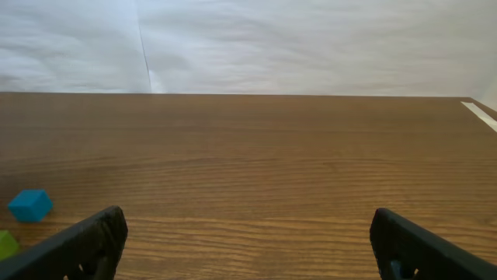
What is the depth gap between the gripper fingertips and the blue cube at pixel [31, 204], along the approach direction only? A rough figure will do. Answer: 6 inches
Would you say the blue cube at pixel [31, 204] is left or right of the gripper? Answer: left
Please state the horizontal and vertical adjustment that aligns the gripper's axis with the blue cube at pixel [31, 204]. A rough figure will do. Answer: left 10 inches, down 5 inches
